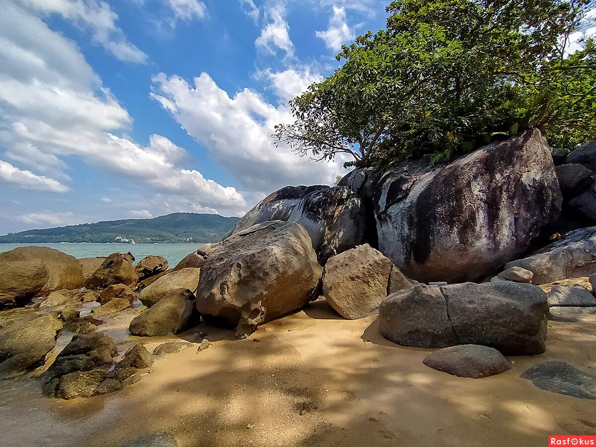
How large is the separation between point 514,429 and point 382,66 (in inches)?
346

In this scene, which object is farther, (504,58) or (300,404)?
(504,58)

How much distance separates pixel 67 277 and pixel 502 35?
684 inches

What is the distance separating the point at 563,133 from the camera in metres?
9.84

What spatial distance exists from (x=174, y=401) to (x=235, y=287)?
221 centimetres

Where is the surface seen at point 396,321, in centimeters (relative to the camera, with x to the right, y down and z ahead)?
(140, 139, 413)

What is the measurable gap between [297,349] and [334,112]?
8816mm

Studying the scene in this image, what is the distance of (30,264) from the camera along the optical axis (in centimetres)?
980

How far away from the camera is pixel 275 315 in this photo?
5.64 meters

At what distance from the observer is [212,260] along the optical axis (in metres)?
6.16

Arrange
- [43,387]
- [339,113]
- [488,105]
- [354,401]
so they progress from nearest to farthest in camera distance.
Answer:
[354,401] < [43,387] < [488,105] < [339,113]

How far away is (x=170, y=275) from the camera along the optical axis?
8.88 meters

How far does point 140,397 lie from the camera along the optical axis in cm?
318

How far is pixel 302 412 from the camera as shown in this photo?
8.87ft

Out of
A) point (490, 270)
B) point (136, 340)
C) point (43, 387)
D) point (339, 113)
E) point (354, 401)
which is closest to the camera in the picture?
point (354, 401)

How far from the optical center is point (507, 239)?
682cm

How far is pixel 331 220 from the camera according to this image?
380 inches

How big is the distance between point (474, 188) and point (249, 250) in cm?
544

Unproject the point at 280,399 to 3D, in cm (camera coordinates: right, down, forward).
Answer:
(-18, 179, 298)

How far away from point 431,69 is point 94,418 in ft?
33.5

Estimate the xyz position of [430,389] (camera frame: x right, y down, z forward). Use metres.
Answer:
(1.30, 1.62, 2.85)

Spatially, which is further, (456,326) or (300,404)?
(456,326)

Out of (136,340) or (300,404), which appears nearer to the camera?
(300,404)
